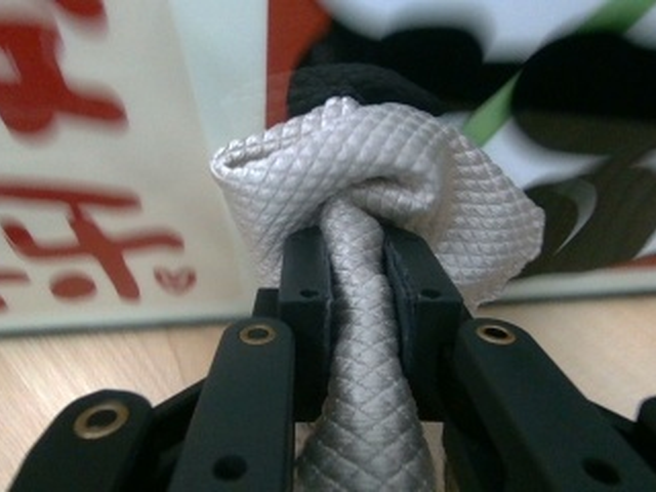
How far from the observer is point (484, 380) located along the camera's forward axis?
6.2 centimetres

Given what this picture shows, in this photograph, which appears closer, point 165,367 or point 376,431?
point 376,431

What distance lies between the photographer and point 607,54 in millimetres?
92

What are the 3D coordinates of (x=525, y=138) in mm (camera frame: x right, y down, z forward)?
(46, -25, 107)

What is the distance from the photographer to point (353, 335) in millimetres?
83

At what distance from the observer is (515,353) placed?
6.8 cm

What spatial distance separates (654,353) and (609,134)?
84 millimetres

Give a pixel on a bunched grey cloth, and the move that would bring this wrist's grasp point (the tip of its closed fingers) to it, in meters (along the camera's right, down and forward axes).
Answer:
(376,193), offset (0.007, -0.017, -0.019)

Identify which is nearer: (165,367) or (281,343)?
(281,343)

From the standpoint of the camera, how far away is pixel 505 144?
0.300 feet

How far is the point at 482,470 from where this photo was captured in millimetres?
64

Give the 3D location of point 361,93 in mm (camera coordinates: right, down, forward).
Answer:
(6, -28, 81)

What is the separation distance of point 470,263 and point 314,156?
1.83 inches

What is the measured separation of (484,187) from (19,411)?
15.4 centimetres

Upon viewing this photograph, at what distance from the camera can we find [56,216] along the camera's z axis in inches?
4.31

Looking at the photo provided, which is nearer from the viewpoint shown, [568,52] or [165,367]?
[568,52]

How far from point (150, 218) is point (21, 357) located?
0.264ft

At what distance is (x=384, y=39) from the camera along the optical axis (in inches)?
3.40
